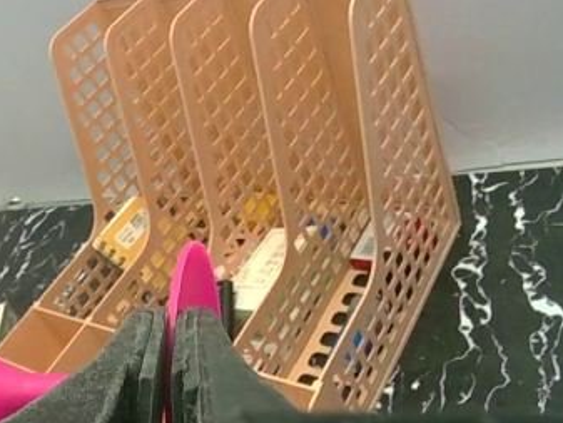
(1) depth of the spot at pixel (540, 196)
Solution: 63.4 centimeters
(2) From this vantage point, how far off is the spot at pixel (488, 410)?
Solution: 48.9 centimeters
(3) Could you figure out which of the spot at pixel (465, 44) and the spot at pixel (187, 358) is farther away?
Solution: the spot at pixel (465, 44)
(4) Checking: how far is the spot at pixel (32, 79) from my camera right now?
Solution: 83.2 centimeters
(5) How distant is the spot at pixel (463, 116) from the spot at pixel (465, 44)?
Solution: 7.8 centimeters
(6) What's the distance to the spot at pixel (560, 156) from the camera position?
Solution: 67.1 centimeters
